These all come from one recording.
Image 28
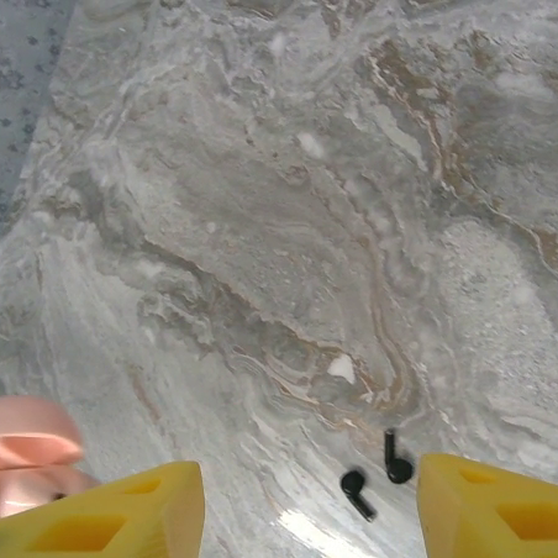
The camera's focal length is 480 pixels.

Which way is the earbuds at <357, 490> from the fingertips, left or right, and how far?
34 mm to the right to line up with the earbuds at <357, 490>.
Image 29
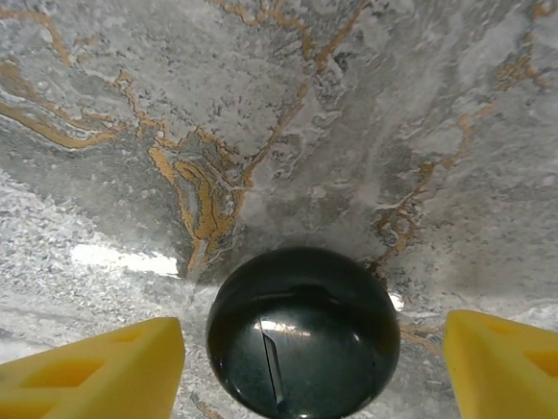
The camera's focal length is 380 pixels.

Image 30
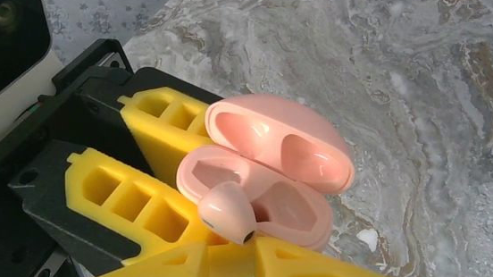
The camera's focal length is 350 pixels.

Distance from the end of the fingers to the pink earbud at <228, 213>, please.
Estimated at 14 mm.
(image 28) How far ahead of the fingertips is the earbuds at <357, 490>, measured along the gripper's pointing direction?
Something like 161 mm.
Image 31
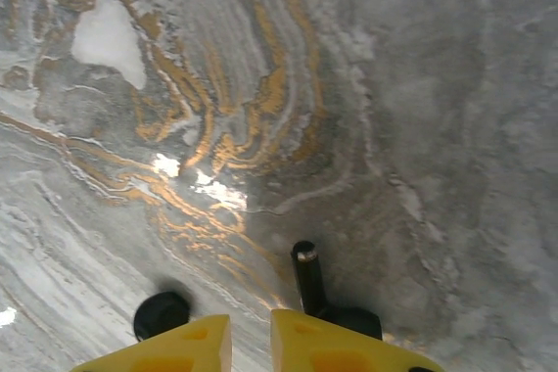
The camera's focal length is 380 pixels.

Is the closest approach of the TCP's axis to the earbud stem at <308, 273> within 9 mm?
No
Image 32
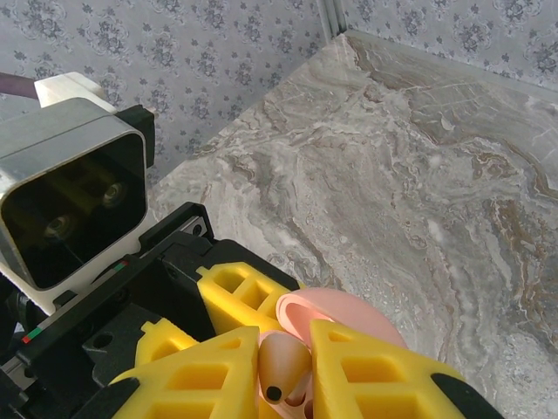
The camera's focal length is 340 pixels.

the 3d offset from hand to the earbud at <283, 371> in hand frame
0 mm to the left, 0 mm down and 10 mm back in the hand's frame.
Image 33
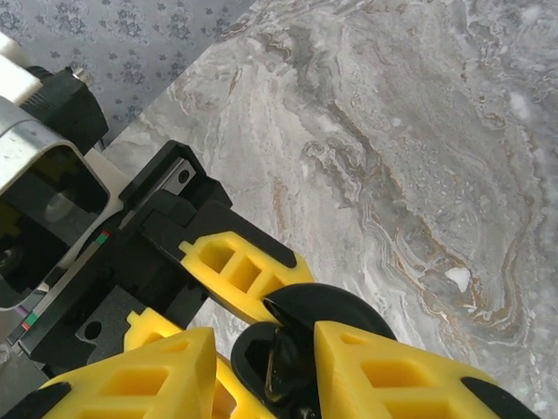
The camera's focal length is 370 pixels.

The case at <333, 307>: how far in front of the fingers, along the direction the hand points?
Something like 7 mm.
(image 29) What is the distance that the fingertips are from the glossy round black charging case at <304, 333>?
Roughly 7 mm.
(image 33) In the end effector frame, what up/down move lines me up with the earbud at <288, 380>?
Move 13 mm down.
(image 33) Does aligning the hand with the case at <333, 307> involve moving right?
Yes
